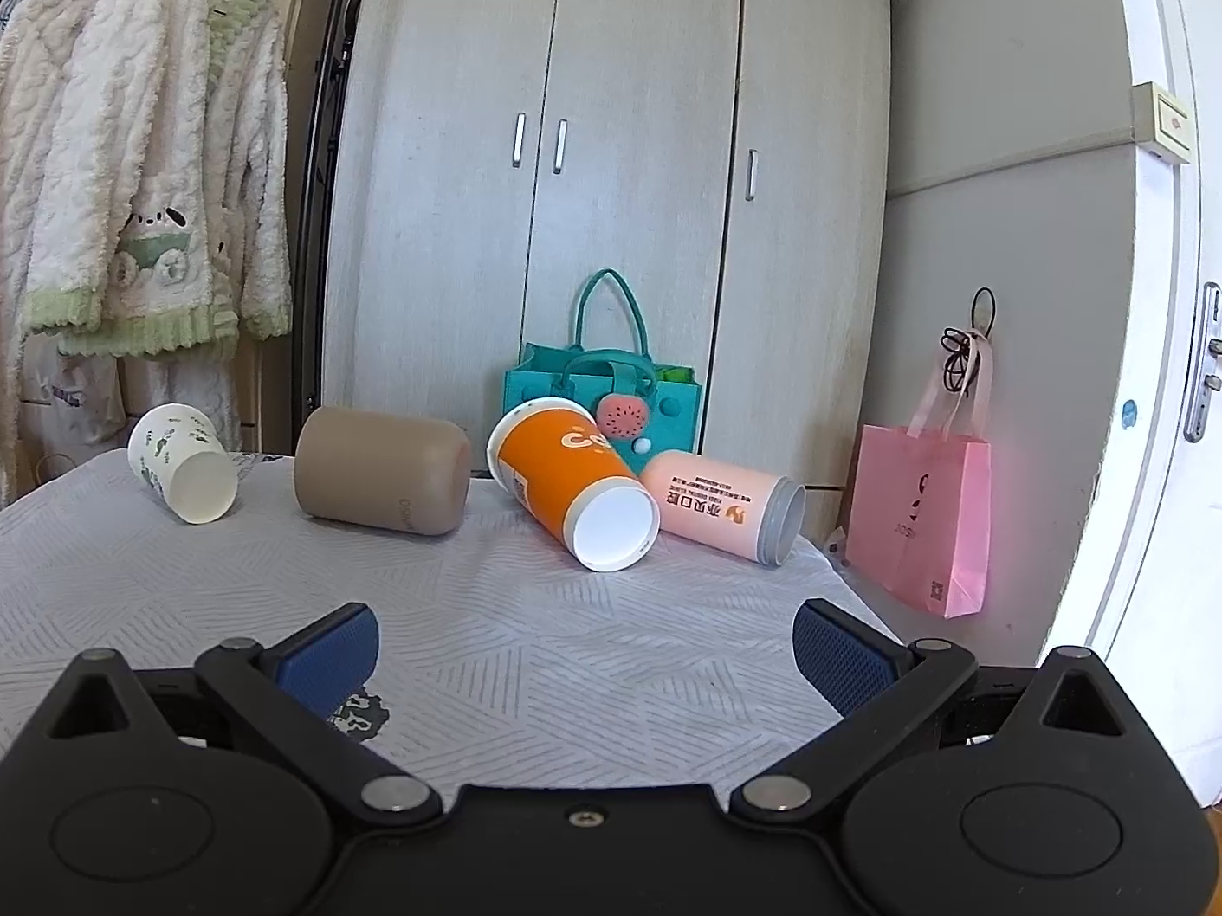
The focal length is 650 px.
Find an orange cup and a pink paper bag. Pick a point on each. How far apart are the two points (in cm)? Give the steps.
Orange cup: at (549, 454), depth ≈ 42.8 cm
Pink paper bag: at (920, 508), depth ≈ 92.5 cm
Gap in the image plane ≈ 56.4 cm
Depth gap = 92.5 - 42.8 = 49.7 cm
Straight-line distance = sqrt(gap in the image plane^2 + depth gap^2) = sqrt(56.4^2 + 49.7^2) = 75.2 cm
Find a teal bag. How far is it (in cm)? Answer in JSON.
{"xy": [636, 399], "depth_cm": 94.3}
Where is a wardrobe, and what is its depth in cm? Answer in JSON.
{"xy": [592, 74], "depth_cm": 100.1}
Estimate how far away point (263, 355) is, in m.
1.17
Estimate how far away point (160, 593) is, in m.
0.29
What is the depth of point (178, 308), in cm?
72.4
